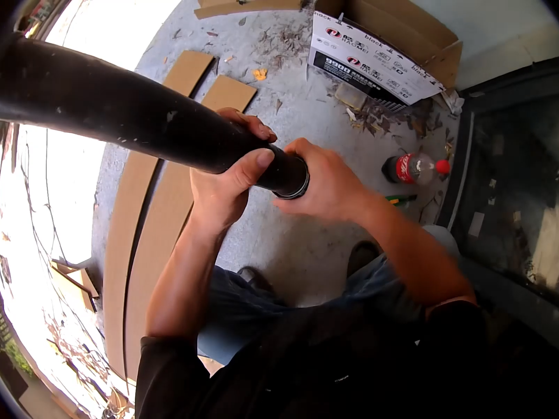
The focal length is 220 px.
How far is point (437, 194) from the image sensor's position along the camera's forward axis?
26.60 inches

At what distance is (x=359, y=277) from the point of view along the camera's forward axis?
2.011 ft

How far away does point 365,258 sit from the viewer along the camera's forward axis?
0.692 m

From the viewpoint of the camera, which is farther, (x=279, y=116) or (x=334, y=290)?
(x=334, y=290)

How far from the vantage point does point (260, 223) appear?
2.322ft

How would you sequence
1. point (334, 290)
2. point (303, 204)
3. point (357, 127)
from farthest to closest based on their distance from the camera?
point (334, 290)
point (357, 127)
point (303, 204)

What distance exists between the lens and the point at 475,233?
0.479 metres

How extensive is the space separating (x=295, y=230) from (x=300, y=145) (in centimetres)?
45.1

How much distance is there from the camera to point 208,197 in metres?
0.200

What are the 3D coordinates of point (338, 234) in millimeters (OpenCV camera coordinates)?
(195, 83, 702)

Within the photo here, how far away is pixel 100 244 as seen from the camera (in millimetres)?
746

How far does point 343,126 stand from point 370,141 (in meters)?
0.105

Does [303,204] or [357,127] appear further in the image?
[357,127]

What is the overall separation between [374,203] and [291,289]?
55.8 centimetres

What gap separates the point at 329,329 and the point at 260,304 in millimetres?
191

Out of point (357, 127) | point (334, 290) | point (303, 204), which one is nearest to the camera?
point (303, 204)

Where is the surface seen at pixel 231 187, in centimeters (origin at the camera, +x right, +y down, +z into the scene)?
(-4.1, -1.8, 18.2)

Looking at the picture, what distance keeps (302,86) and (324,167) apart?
53.0 centimetres

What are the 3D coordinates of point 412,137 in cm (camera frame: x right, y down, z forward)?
(48.3, -26.4, 65.1)

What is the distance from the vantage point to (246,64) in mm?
633

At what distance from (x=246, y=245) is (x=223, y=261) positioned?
4.16 inches

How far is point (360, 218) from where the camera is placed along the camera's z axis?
10.90 inches
